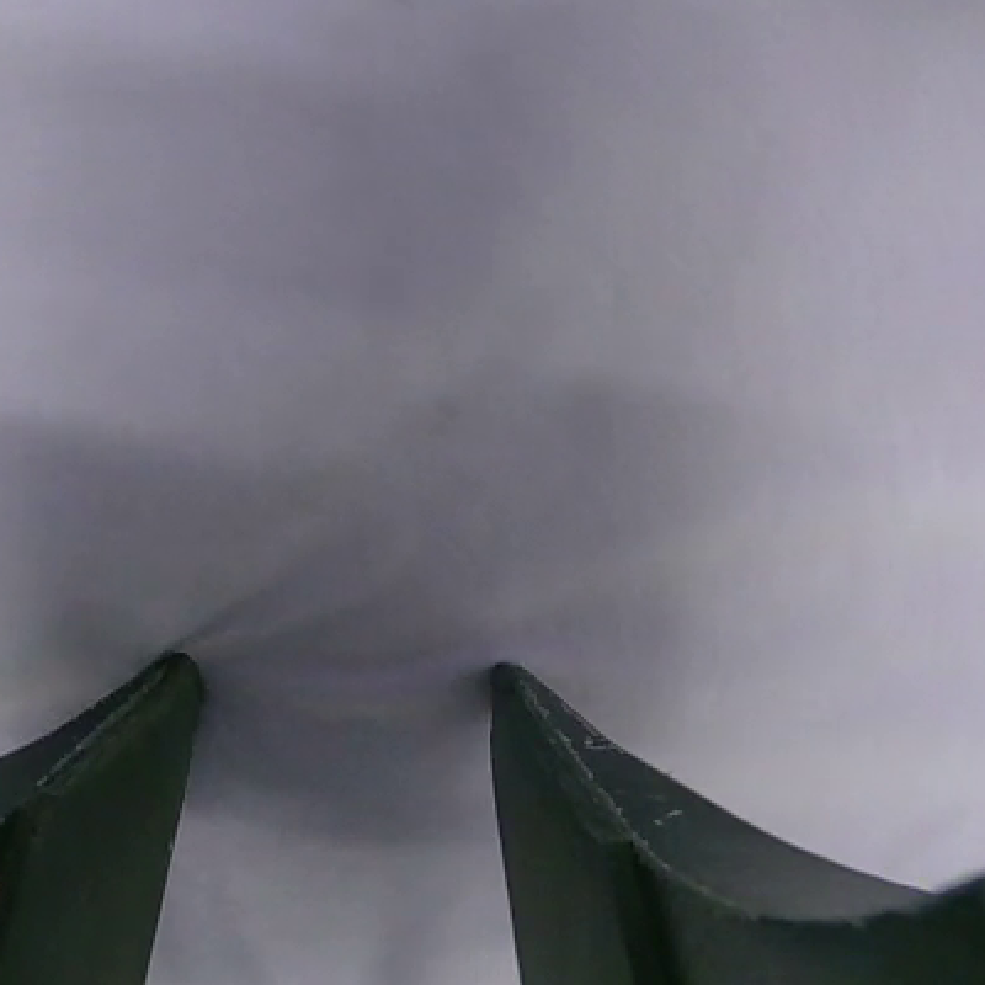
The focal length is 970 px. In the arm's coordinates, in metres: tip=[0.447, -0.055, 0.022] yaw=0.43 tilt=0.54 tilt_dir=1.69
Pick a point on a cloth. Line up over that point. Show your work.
Cloth: pixel (668, 341)
Where the gripper would land: (327, 655)
Offset right in the picture ≈ 0.052 m
Offset up in the picture ≈ 0.050 m
Picture right, in the arm's axes = (cos(yaw), sin(yaw)) = (cos(0.43), sin(0.43)) = (0.909, 0.417)
Picture up, in the arm's axes = (-sin(yaw), cos(yaw)) = (-0.417, 0.909)
Move = offset right × picture right + offset up × picture up = 0.052 × (0.909, 0.417) + 0.050 × (-0.417, 0.909) = (0.026, 0.067) m
Target = tip + move = (0.447, -0.055) + (0.026, 0.067) = (0.473, 0.012) m
Distance to move = √(0.026² + 0.067²) = 0.072 m
Lined up already (within 0.02 m)? 0.072 ≥ 0.02, so no
